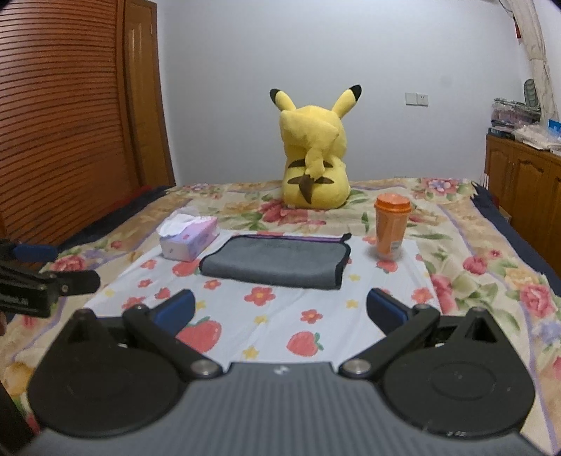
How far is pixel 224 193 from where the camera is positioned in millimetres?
1158

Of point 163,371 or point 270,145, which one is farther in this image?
point 270,145

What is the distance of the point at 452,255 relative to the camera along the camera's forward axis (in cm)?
55.2

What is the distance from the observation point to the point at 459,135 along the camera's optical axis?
1.495m

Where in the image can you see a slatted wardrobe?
[70, 123]

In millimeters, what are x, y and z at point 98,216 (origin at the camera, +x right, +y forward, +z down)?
(-739, 850, -55)

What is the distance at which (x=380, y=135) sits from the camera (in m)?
1.668

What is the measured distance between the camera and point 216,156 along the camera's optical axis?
6.569ft

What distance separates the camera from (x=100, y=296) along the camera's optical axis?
18.14 inches

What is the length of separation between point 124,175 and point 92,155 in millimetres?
213

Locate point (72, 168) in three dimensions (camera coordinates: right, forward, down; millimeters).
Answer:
(-774, 698, -225)

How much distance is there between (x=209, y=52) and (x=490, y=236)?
2114 millimetres

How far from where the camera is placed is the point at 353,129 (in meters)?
1.696

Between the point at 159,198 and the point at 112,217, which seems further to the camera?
the point at 159,198

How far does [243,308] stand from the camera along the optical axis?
0.442 metres

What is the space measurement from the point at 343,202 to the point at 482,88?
1.610 metres

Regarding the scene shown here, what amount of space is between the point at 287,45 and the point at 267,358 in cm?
190.7

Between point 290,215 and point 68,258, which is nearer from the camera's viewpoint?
point 68,258
